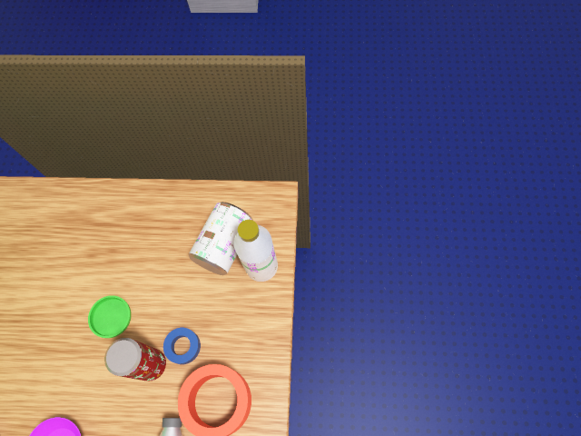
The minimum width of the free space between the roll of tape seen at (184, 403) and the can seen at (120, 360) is 4.9 centimeters.
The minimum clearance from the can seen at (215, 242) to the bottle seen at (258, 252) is 1.1 centimeters.
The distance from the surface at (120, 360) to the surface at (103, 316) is 18.0 centimeters.
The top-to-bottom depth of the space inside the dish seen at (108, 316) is 1.0 centimeters.
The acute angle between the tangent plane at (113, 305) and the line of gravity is 90 deg.
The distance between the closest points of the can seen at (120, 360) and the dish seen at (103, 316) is 4.7 centimeters.
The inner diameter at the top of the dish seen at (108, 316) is 6.6 centimeters.
